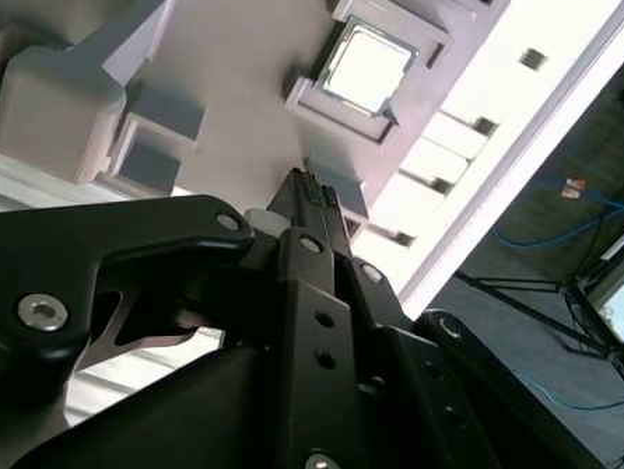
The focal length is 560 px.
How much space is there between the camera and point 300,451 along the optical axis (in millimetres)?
66

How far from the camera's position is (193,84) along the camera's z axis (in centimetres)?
27.8

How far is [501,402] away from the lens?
10.5 cm

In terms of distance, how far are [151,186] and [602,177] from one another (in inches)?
52.15

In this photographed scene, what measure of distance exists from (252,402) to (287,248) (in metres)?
0.04

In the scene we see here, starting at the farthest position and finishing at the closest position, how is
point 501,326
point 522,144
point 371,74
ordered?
point 501,326 > point 522,144 > point 371,74

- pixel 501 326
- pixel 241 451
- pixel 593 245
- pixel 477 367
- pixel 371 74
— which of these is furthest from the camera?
pixel 501 326

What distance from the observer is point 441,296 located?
1.50 meters

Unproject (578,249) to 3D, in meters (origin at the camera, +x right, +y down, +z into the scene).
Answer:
(0.674, 0.040, 1.462)

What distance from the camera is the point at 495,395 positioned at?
4.20 inches

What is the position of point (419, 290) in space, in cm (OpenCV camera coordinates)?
(6.9, 3.6, 36.6)

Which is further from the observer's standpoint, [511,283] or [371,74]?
[511,283]

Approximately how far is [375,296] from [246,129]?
19.0 cm

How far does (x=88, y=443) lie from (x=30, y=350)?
14mm

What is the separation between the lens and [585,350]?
5.372 ft

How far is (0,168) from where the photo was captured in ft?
0.99

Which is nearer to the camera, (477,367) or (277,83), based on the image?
(477,367)

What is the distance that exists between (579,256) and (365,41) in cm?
138.8

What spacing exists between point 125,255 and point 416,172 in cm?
25.2

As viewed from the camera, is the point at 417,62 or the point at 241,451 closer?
the point at 241,451

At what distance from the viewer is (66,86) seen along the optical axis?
136 mm

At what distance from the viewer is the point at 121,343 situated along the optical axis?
102 millimetres

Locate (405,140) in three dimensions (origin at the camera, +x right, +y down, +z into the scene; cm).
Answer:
(4.9, -5.0, 30.4)
